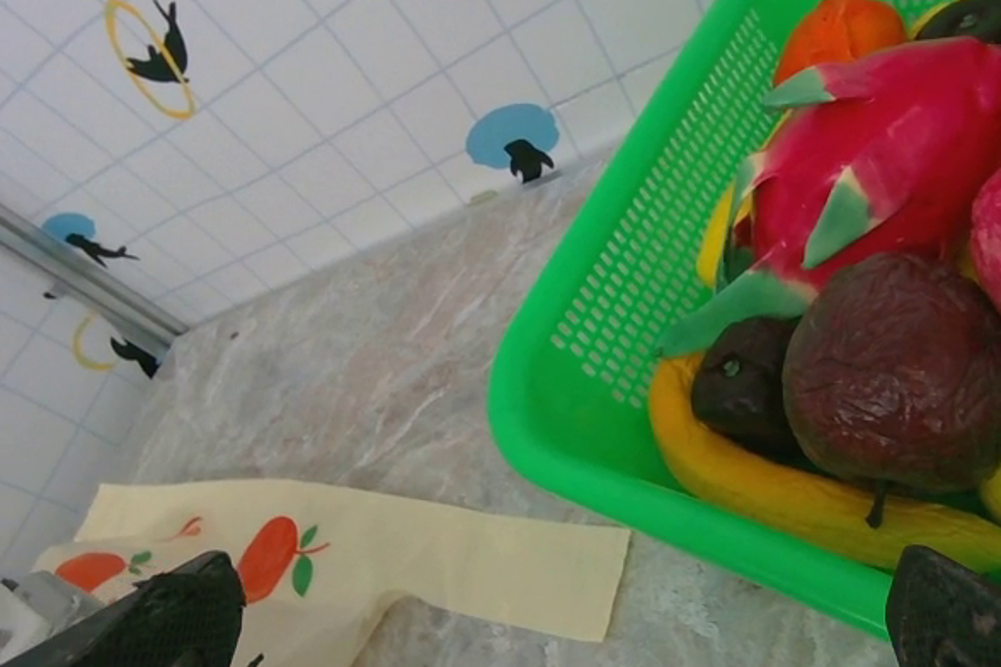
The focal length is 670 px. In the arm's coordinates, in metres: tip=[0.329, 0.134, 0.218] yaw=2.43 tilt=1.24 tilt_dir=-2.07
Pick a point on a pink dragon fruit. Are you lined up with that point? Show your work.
Pink dragon fruit: pixel (903, 138)
Spot straight below the gripper: below the picture
Gap right in the picture ≈ 0.086 m
Gap up in the picture ≈ 0.182 m
Picture right, in the arm's axes = (cos(yaw), sin(yaw)) = (cos(2.43), sin(2.43)) = (-0.757, 0.653)
Picture up, in the arm's axes = (-sin(yaw), cos(yaw)) = (-0.653, -0.757)
Move = gap right · picture right + gap up · picture up = 0.086 · (-0.757, 0.653) + 0.182 · (-0.653, -0.757) = (-0.184, -0.082) m
Goal = tip + move = (0.329, 0.134) + (-0.184, -0.082) = (0.145, 0.052) m
Length of the move = √((-0.184)² + (-0.082)²) = 0.201 m
Lined up (within 0.02 m)? 0.201 ≥ 0.02, so no
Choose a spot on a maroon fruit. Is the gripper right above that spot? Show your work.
Maroon fruit: pixel (903, 376)
Spot straight below the gripper: below the picture
Gap right in the picture ≈ 0.054 m
Gap up in the picture ≈ 0.087 m
Picture right, in the arm's axes = (cos(yaw), sin(yaw)) = (cos(2.43), sin(2.43)) = (-0.757, 0.653)
Picture up, in the arm's axes = (-sin(yaw), cos(yaw)) = (-0.653, -0.757)
Move = gap right · picture right + gap up · picture up = 0.054 · (-0.757, 0.653) + 0.087 · (-0.653, -0.757) = (-0.098, -0.031) m
Goal = tip + move = (0.329, 0.134) + (-0.098, -0.031) = (0.231, 0.103) m
Length of the move = √((-0.098)² + (-0.031)²) = 0.103 m
Lined up (within 0.02 m)? 0.103 ≥ 0.02, so no
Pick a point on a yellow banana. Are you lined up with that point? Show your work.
Yellow banana: pixel (766, 478)
Spot straight below the gripper: below the picture
Gap right in the picture ≈ -0.005 m
Gap up in the picture ≈ 0.099 m
Picture right, in the arm's axes = (cos(yaw), sin(yaw)) = (cos(2.43), sin(2.43)) = (-0.757, 0.653)
Picture up, in the arm's axes = (-sin(yaw), cos(yaw)) = (-0.653, -0.757)
Move = gap right · picture right + gap up · picture up = -0.005 · (-0.757, 0.653) + 0.099 · (-0.653, -0.757) = (-0.061, -0.078) m
Goal = tip + move = (0.329, 0.134) + (-0.061, -0.078) = (0.268, 0.056) m
Length of the move = √((-0.061)² + (-0.078)²) = 0.099 m
Lined up (within 0.02 m)? 0.099 ≥ 0.02, so no
